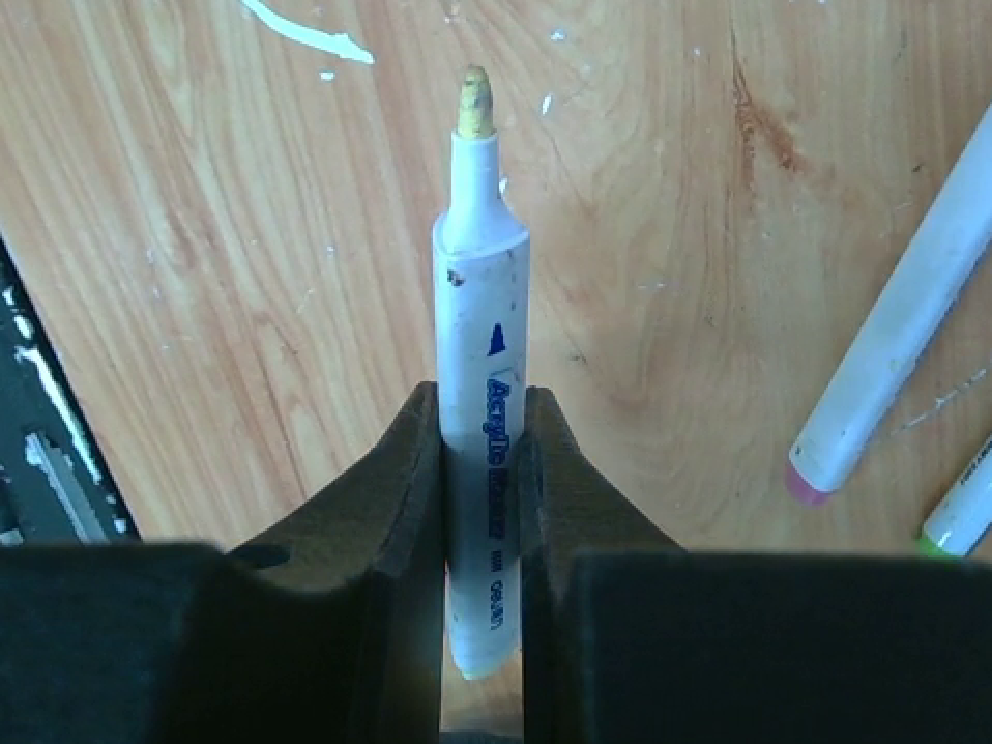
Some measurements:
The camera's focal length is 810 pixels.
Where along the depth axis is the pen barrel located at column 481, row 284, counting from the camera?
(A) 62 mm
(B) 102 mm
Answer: B
